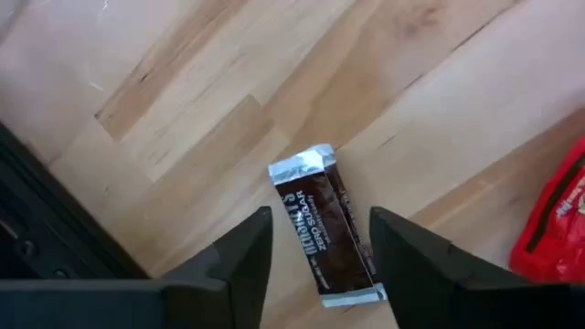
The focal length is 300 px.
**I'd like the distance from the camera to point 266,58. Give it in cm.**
Roughly 12.3 cm.

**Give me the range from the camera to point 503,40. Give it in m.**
0.107 m or so.

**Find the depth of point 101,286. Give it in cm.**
Somewhere near 3.5 cm.

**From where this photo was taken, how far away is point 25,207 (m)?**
That's 0.145 m.

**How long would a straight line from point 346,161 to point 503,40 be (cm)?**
Close to 7.3 cm.

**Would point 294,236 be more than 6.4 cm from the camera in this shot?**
Yes.

